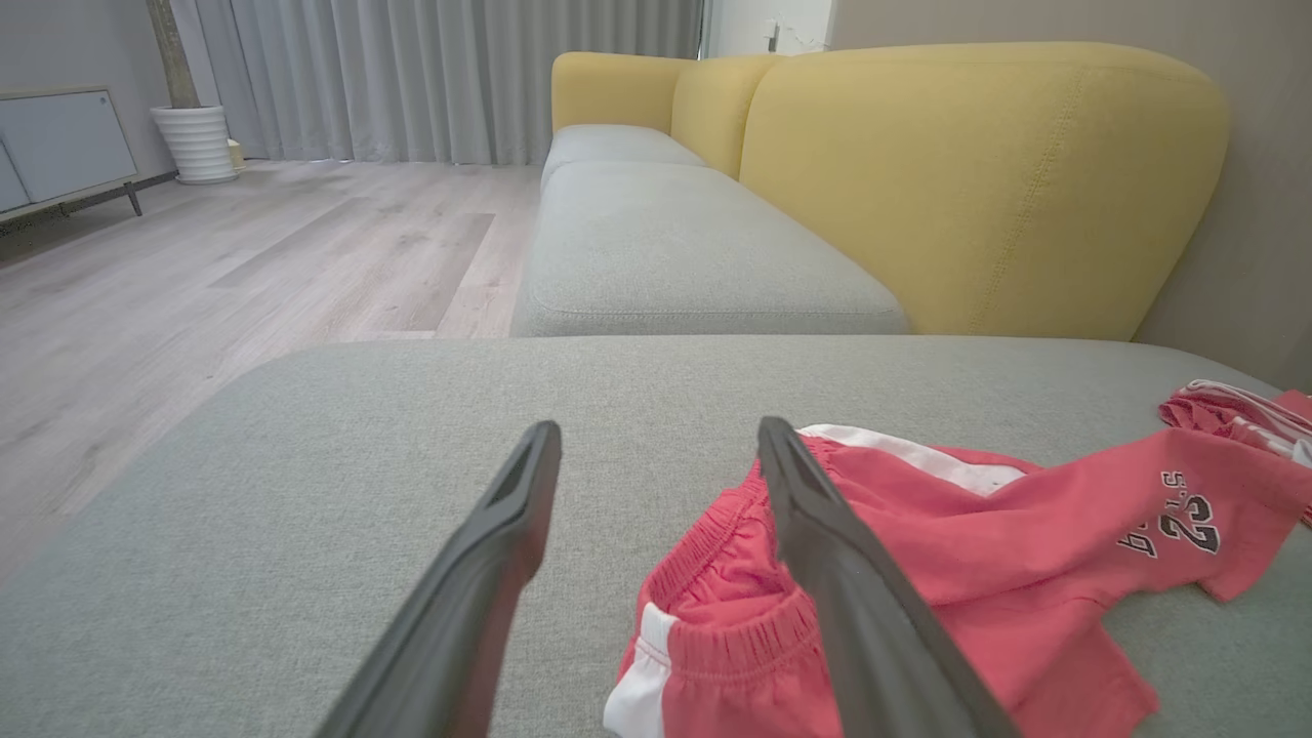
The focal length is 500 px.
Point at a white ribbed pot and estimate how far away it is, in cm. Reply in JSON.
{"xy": [193, 126], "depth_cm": 245.5}
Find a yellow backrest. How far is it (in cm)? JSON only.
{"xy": [999, 167], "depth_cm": 61.3}
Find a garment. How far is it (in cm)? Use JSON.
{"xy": [1022, 541], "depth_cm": 23.2}
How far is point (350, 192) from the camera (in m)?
2.554
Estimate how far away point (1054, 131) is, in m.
0.563
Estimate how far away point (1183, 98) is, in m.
0.542
